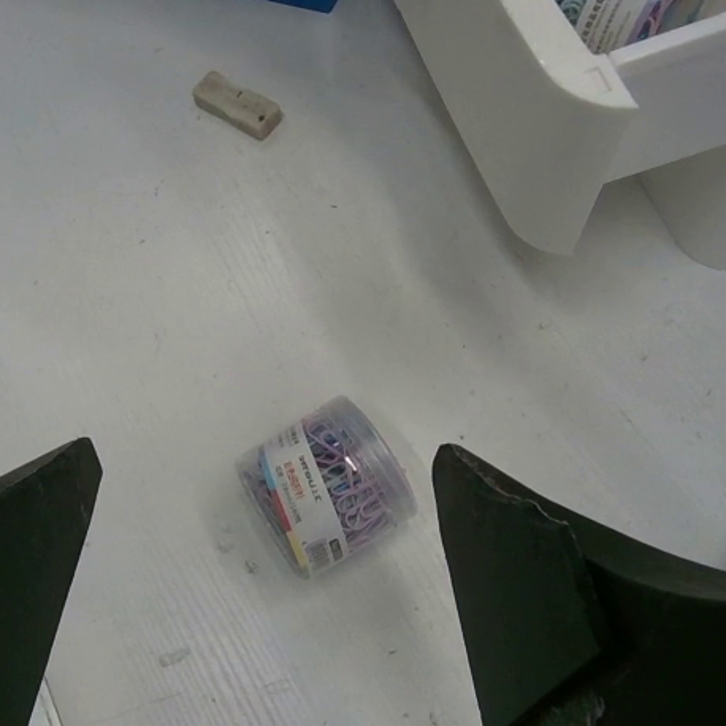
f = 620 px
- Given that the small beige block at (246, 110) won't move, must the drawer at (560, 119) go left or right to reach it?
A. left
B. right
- A.
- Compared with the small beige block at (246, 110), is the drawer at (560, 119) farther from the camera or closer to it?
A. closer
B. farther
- A.
